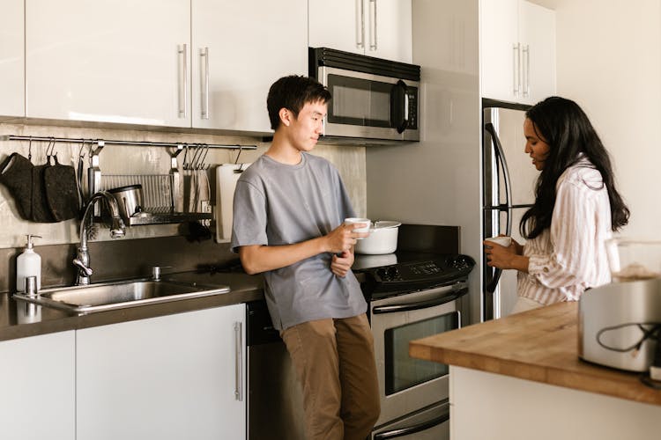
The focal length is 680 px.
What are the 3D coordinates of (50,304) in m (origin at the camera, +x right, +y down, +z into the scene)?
(-0.86, 0.26, 2.08)

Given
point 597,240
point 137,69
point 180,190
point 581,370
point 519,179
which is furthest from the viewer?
point 519,179

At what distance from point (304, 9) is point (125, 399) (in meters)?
1.76

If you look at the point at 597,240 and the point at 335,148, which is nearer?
the point at 597,240

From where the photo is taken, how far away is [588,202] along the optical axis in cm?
186

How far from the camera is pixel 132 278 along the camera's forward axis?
8.63ft

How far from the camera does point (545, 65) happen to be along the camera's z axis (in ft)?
12.5

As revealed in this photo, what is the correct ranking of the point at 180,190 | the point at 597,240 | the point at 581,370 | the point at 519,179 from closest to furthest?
the point at 581,370 < the point at 597,240 < the point at 180,190 < the point at 519,179

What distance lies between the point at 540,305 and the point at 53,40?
172cm

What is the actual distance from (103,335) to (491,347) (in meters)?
1.15

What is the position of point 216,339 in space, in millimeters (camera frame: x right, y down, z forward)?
(-375, 392, 2234)

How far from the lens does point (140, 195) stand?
263 centimetres

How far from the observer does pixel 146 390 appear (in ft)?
6.77

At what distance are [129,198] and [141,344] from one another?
2.25 feet

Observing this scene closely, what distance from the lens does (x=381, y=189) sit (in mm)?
3650

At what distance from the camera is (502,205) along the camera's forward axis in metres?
3.26

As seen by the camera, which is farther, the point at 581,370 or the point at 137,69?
the point at 137,69

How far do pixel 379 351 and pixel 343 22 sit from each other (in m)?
1.48

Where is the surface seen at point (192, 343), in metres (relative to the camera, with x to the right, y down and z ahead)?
(-0.44, 0.39, 2.17)

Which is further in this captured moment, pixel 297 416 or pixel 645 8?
pixel 645 8

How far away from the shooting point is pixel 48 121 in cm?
225

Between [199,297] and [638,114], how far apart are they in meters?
2.61

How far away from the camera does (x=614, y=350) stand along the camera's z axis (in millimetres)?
1148
